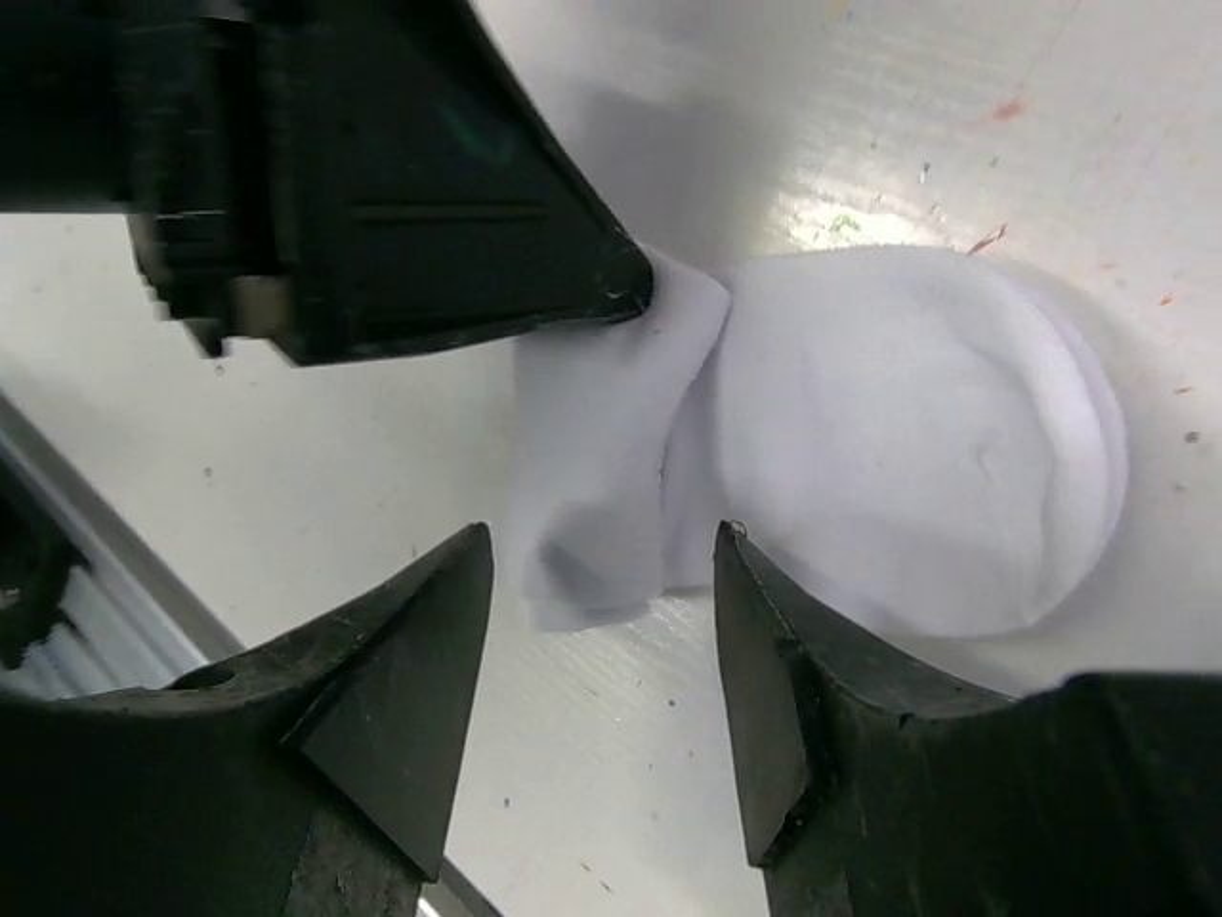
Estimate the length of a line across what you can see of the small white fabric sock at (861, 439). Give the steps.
Real span ~ 13.6 cm
Edge pixels: (520, 432), (1124, 446)
Span in the image = sqrt((1124 - 520)**2 + (446 - 432)**2) = 604 px
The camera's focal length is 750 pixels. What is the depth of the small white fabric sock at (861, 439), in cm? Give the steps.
Depth = focal length * real span / span in the image = 750 * 13.6 / 604 = 16.9 cm
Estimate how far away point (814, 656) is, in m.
0.08
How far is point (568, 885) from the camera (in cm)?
21.1
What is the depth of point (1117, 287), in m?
0.15
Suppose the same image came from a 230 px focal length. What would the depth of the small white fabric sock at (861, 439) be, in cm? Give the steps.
Depth = focal length * real span / span in the image = 230 * 13.6 / 604 = 5.2 cm
